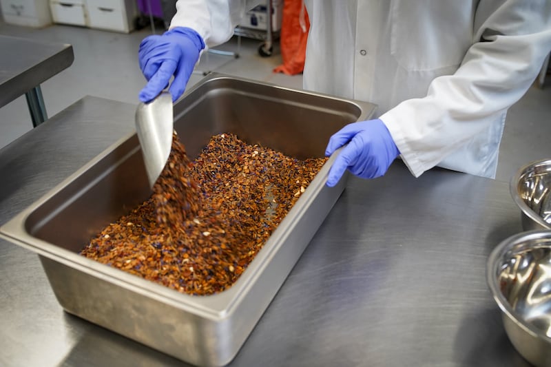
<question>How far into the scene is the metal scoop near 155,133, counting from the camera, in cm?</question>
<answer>128.2 cm</answer>
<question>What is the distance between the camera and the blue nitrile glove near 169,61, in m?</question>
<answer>1.403 m</answer>
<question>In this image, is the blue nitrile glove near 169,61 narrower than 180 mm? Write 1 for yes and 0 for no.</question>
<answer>1</answer>
